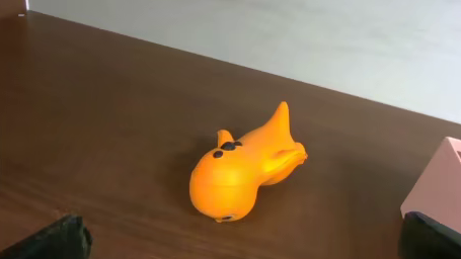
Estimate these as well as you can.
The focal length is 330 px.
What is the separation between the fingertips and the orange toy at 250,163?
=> The orange toy at 250,163 is 20.3 cm away.
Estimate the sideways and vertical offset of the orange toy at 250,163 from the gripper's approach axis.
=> Go 0.4 cm right and 9.8 cm down.
